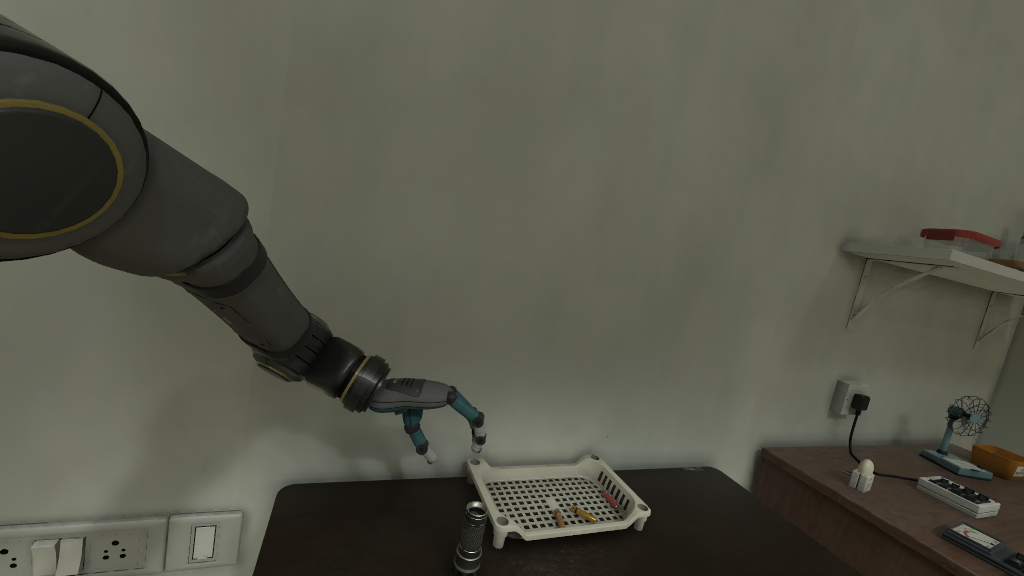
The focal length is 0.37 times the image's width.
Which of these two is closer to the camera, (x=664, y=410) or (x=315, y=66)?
(x=315, y=66)

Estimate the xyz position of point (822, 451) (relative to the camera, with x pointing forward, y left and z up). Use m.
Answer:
(1.046, -0.804, -0.423)

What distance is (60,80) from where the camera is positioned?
14.9 cm

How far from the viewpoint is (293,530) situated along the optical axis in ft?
1.78

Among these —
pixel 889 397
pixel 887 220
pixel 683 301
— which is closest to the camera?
pixel 683 301

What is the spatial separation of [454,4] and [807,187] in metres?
0.84

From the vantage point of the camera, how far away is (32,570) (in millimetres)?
536

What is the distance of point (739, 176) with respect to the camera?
2.747ft

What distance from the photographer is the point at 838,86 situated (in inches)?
34.94

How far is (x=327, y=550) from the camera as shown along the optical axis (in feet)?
1.72

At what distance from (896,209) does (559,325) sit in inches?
38.40

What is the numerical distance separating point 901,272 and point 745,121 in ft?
2.31

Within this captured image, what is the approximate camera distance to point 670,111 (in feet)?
2.47

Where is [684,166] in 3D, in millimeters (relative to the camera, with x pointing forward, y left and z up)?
(786, -335, 236)

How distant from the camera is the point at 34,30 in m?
0.45

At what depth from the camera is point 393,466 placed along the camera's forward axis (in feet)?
2.27

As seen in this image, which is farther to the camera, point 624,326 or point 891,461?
point 891,461

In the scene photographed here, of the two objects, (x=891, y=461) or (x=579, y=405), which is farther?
(x=891, y=461)

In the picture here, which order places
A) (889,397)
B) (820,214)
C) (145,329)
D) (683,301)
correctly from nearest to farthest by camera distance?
(145,329) → (683,301) → (820,214) → (889,397)

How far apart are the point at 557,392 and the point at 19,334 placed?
2.496 ft

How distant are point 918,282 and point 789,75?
0.76 metres

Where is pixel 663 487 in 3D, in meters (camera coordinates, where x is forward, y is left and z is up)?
(0.825, -0.309, -0.407)

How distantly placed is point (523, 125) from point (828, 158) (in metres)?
0.74
